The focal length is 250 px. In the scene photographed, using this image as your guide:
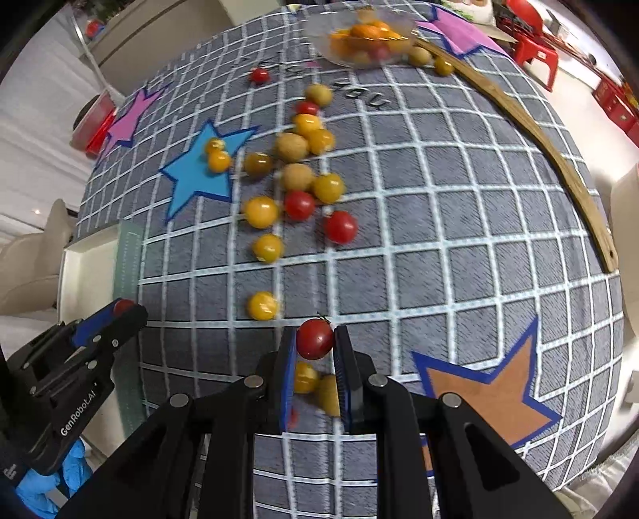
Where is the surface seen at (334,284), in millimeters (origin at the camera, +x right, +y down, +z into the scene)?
(13, 8, 162)

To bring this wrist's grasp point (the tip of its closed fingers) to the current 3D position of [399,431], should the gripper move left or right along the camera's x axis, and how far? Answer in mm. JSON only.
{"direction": "right", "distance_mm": 22}

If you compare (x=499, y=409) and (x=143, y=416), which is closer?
(x=499, y=409)

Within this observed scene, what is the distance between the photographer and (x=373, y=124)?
0.178 metres

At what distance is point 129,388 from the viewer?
0.172m

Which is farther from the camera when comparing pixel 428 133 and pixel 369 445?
pixel 428 133

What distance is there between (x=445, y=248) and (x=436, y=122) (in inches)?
4.61

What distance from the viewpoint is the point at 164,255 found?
0.671 feet

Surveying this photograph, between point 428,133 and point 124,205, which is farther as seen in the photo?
point 124,205

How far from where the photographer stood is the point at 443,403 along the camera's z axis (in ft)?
0.202

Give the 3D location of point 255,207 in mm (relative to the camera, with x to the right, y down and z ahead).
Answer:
(-41, -45, 164)

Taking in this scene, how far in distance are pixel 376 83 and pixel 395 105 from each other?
1.55 inches

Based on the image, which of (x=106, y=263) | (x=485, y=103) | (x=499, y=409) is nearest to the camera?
(x=499, y=409)

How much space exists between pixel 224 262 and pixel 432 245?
6.09 inches

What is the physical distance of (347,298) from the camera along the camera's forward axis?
0.158m

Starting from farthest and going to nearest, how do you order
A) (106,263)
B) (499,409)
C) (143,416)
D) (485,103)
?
(106,263), (143,416), (485,103), (499,409)

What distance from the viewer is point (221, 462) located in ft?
0.138

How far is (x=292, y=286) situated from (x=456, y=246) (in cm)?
11.8

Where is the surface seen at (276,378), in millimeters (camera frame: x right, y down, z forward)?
(-13, 37, 79)

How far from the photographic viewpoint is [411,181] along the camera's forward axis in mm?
162

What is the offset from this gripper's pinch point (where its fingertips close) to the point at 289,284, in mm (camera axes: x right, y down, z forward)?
(-18, -28, 40)

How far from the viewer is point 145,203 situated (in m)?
0.229

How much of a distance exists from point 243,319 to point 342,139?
0.163 m

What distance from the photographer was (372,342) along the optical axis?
0.493 feet

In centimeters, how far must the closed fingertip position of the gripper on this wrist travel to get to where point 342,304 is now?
3.7

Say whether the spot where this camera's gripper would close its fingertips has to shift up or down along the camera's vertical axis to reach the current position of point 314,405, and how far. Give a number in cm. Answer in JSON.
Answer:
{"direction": "down", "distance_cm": 5.4}

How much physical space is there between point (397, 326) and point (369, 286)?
0.032 metres
